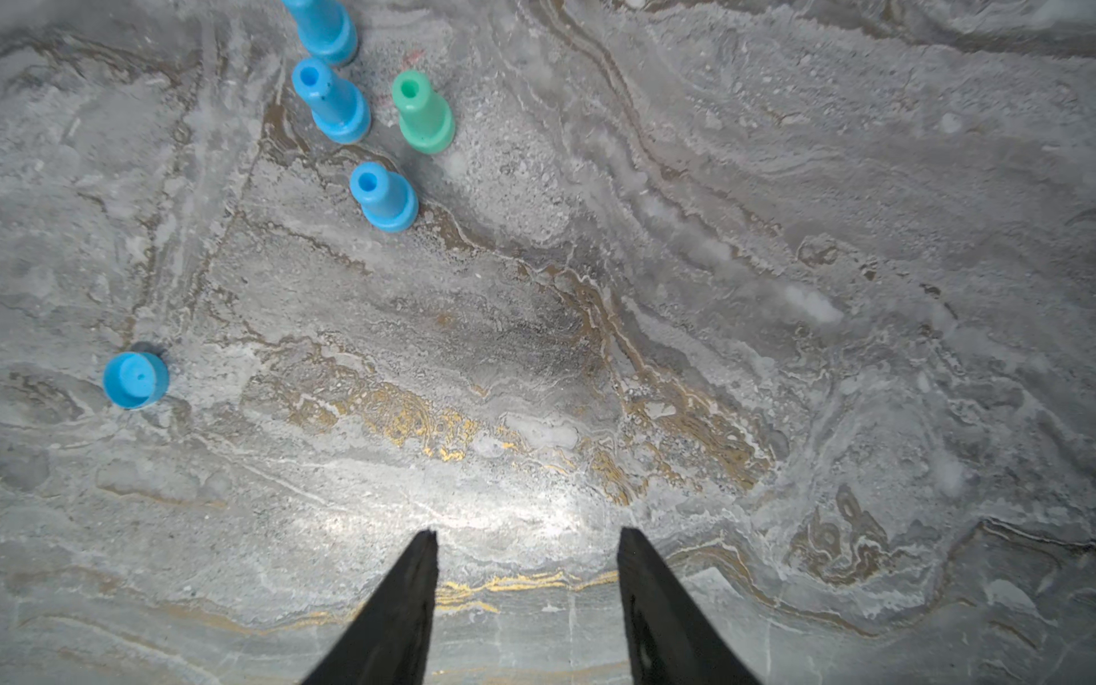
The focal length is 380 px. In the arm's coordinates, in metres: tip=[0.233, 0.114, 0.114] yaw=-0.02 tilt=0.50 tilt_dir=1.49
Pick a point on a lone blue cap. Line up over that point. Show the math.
Lone blue cap: pixel (135, 379)
Spot straight below the gripper: (527, 445)
Offset right in the picture ~ -0.202 m
Offset up in the picture ~ 0.032 m
Picture right, in the arm's axes = (cos(yaw), sin(yaw)) = (cos(-0.02), sin(-0.02)) = (1.000, -0.020)
Picture up, in the arm's axes = (-sin(yaw), cos(yaw)) = (0.020, 1.000)
Move = offset right * picture right + offset up * picture up = -0.202 * (1.000, -0.020) + 0.032 * (0.020, 1.000) = (-0.201, 0.036) m
Target = tip + move = (0.233, 0.114) + (-0.201, 0.036) = (0.032, 0.150) m
Length of the move = sqrt((-0.201)**2 + 0.036**2) = 0.204 m
Lined up to begin with (within 0.02 m)? 0.204 >= 0.02, so no
